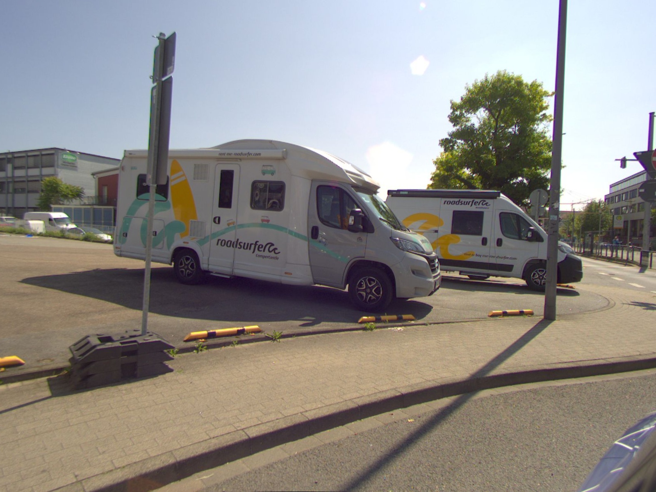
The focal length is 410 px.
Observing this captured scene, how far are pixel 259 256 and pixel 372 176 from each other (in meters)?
2.66

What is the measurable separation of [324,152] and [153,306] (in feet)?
12.2

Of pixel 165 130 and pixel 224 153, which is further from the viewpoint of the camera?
pixel 224 153

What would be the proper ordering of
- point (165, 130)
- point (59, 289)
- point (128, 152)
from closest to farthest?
point (165, 130), point (59, 289), point (128, 152)

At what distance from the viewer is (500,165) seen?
31.5m

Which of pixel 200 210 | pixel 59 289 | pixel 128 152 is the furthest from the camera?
pixel 128 152

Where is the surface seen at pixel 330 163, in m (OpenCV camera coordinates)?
(0.03, -1.35, 6.95)

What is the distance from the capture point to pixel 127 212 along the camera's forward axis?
865 centimetres

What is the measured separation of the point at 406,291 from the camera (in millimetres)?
6586

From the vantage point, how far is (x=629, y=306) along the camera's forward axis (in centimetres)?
873

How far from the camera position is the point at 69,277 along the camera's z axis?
308 inches

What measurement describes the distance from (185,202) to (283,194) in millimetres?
2276

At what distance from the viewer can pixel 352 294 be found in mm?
6799

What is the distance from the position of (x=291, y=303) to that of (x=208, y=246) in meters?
2.17

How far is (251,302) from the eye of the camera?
670 cm

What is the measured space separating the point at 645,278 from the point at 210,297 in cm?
1972

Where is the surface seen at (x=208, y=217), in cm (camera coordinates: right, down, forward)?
(-234, -53, 783)

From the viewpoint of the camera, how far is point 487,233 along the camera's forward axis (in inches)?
455

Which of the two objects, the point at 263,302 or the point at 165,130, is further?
the point at 263,302

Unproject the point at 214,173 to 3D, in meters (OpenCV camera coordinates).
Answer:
(-2.19, -1.35, 7.73)

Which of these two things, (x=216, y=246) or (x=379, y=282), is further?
(x=216, y=246)

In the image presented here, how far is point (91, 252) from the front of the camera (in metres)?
14.2

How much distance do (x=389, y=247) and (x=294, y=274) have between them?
1692 mm
